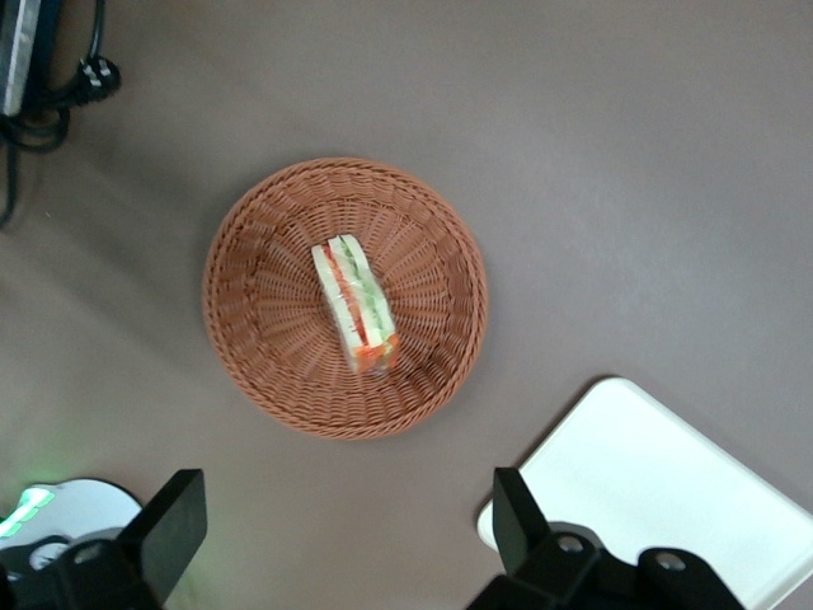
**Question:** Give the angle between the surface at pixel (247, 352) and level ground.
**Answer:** 58 degrees

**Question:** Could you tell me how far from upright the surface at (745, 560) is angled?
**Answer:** 90 degrees

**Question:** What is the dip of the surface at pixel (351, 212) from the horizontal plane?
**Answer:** 2 degrees

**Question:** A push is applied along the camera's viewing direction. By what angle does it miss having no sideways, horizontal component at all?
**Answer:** 12 degrees

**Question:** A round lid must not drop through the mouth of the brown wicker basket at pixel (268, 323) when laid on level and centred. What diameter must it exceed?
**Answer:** 27.4 centimetres

